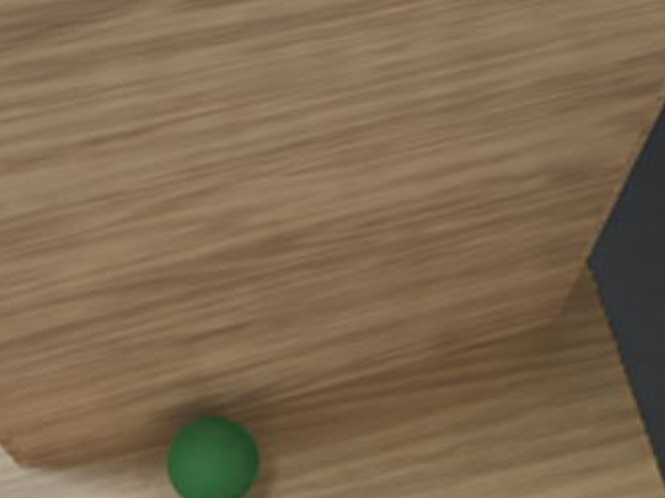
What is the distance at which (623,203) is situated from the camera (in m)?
1.09

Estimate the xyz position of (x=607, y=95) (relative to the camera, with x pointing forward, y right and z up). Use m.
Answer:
(0.576, 0.123, 0.069)

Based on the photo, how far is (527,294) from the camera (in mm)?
805

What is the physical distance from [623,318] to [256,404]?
0.44m

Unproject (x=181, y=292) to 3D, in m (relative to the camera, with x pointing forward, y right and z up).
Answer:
(0.644, -0.073, -0.021)

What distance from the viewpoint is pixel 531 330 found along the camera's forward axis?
0.87 m

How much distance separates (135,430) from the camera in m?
0.82

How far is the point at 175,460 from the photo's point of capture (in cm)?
78.9

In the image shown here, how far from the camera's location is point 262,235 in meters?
0.61

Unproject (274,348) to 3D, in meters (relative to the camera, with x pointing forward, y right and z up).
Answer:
(0.759, -0.033, -0.057)

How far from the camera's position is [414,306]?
30.06 inches

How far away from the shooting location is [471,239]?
691 mm

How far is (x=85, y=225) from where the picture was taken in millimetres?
550
